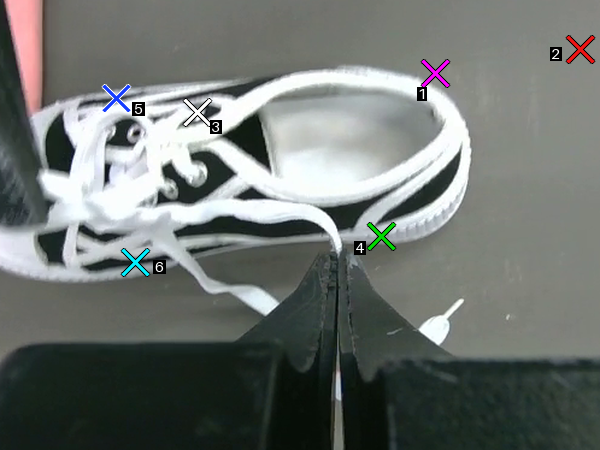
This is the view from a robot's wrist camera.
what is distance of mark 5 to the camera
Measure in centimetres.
23.1
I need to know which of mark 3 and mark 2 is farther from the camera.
mark 2
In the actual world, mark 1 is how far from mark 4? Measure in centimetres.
10.6
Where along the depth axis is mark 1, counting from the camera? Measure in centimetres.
25.4
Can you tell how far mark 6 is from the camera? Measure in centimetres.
21.9
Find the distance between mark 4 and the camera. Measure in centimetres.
21.3
